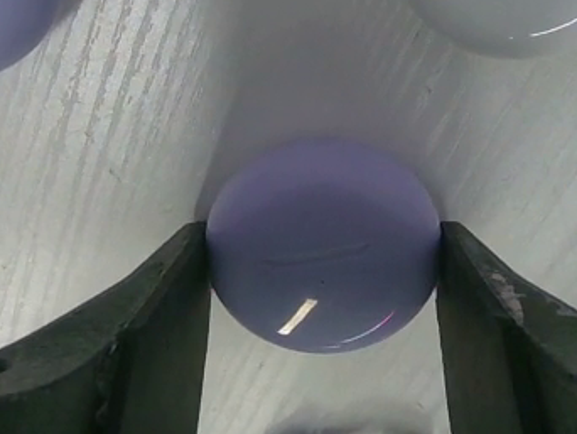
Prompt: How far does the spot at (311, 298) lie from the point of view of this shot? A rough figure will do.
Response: Roughly 13 cm

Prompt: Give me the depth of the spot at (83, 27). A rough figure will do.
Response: Roughly 13 cm

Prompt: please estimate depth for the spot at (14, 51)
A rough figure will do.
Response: Roughly 12 cm

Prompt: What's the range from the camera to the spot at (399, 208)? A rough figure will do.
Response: Roughly 13 cm

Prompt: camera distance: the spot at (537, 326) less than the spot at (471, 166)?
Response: Yes

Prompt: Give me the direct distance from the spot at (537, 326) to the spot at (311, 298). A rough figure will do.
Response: Roughly 5 cm

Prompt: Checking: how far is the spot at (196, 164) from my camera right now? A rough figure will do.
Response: Roughly 14 cm

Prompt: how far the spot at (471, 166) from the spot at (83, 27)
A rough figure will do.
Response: Roughly 8 cm

